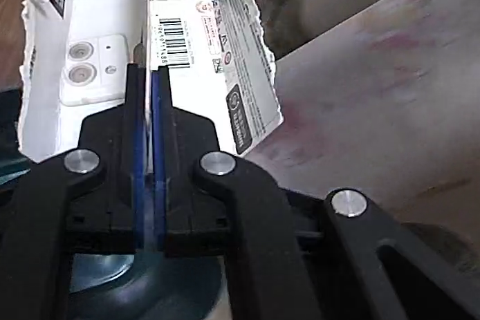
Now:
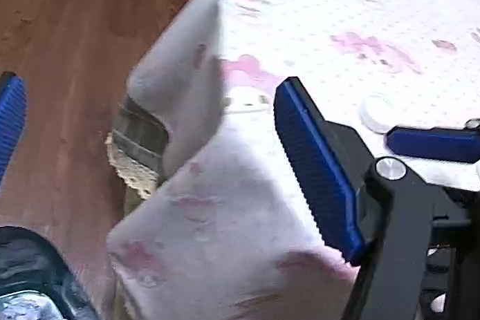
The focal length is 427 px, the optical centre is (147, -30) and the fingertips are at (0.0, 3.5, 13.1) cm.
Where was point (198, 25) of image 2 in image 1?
out of view
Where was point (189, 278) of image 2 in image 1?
[367, 152]
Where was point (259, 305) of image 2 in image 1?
[430, 196]
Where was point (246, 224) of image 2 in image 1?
out of view
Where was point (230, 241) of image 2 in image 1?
[456, 98]
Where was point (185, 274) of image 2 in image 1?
[360, 146]
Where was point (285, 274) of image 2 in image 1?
out of view
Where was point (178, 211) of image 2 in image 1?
[376, 56]
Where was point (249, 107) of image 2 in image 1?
out of view
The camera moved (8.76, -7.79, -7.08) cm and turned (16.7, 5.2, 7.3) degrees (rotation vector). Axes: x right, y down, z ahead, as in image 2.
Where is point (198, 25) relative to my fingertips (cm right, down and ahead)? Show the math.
Same point in image 1: out of view, so can't triangulate
Depth ≈ 35.5 cm
Right of the camera = (x - centre x) × depth / focal length = (198 - 147) × 35.5 / 427 = 4.2 cm
Down from the camera = (y - centre y) × depth / focal length = (25 - (-30)) × 35.5 / 427 = 4.6 cm
From the fingertips = (right, down, depth) - fingertips = (4.2, 4.6, 35.5) - (0.0, 3.5, 13.1) = (4.2, 1.1, 22.4) cm
Is that point where the fingertips would close? no
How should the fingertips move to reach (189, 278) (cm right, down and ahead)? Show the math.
Same point in image 1: (367, 152)
Lens distortion: too large to triangulate
Depth ≈ 23.8 cm
Right of the camera ≈ 2.9 cm
Down from the camera ≈ 21.3 cm
From the fingertips = (right, down, depth) - fingertips = (2.9, 21.3, 23.8) - (0.0, 3.5, 13.1) = (2.9, 17.8, 10.7) cm
Is that point where the fingertips would close? no
